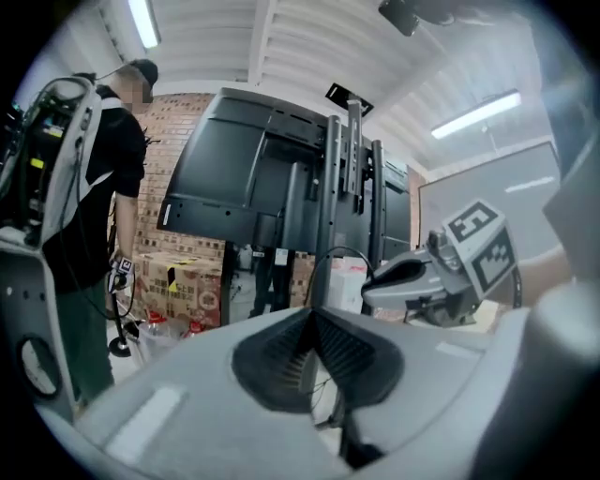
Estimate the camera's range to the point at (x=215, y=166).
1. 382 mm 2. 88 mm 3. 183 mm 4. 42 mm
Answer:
1
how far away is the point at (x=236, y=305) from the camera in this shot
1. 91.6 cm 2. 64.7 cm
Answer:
2
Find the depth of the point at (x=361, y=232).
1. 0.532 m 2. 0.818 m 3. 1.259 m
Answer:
1
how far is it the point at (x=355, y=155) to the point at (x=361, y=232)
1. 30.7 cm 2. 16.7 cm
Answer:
1
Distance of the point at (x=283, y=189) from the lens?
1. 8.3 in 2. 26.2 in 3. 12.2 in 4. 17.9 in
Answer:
4
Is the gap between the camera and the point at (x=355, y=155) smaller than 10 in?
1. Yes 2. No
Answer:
2
